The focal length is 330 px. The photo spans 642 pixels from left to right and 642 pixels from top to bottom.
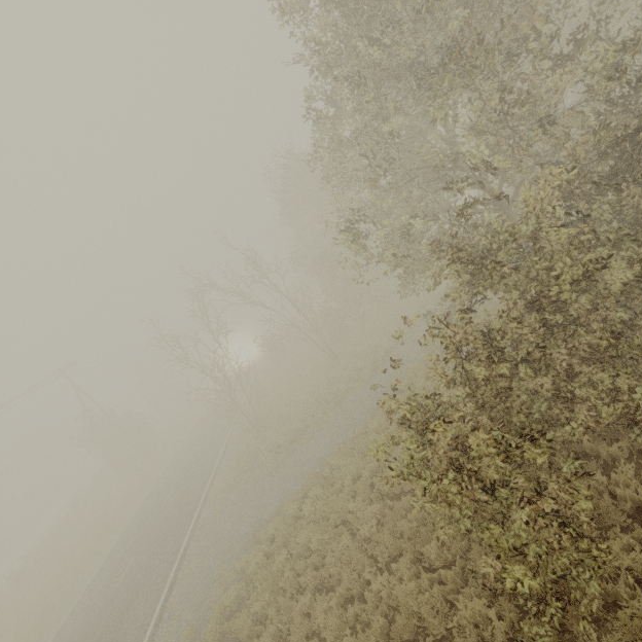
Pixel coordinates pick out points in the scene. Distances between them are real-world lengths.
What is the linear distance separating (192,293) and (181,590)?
15.4 m

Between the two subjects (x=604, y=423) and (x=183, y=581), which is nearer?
(x=604, y=423)

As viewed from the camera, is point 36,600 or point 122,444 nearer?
point 36,600

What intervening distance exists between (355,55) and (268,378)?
26048mm

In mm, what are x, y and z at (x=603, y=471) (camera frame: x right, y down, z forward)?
(5709, 3049, 6614)

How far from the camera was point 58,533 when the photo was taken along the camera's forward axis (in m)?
27.0

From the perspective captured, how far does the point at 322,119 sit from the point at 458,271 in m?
6.27

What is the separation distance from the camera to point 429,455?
16.1 ft

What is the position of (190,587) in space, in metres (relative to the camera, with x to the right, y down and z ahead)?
(-4.55, 9.35, 11.62)

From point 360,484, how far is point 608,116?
36.8 ft

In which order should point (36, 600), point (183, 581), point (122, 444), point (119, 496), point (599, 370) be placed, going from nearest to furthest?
1. point (599, 370)
2. point (183, 581)
3. point (36, 600)
4. point (119, 496)
5. point (122, 444)

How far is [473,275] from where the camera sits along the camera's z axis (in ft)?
22.4

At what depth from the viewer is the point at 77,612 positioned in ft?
48.9

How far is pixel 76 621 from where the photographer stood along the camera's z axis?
14.2 meters

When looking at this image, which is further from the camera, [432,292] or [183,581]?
[432,292]

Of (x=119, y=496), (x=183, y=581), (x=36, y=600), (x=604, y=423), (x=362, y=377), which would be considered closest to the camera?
(x=604, y=423)

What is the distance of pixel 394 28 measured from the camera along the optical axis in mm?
6627

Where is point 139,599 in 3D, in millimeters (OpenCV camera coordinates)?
(-6888, 10572, 12630)

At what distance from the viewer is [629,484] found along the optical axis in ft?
19.6

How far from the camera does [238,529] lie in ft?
42.2

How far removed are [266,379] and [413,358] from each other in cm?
1716

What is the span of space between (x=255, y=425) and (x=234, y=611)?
1144 cm
